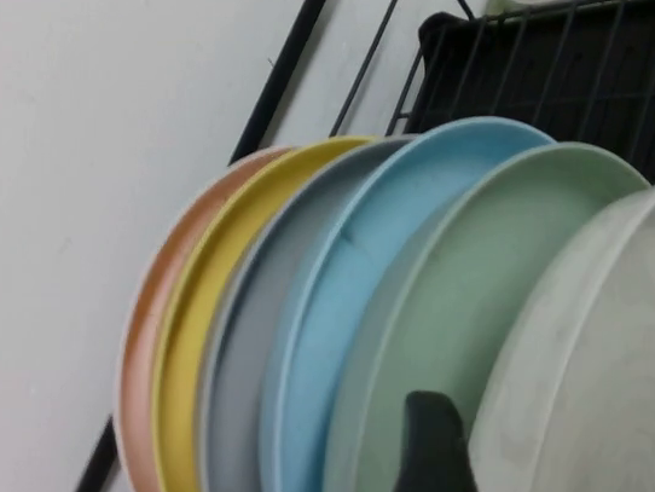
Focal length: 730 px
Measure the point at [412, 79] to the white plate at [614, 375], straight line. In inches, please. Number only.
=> 14.2
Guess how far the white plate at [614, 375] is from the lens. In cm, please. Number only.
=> 21.1
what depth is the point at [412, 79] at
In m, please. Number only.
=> 0.535
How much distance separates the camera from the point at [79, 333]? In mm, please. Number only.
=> 371
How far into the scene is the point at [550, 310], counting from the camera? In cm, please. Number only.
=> 18.2
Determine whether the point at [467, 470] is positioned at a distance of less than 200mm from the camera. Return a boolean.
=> true
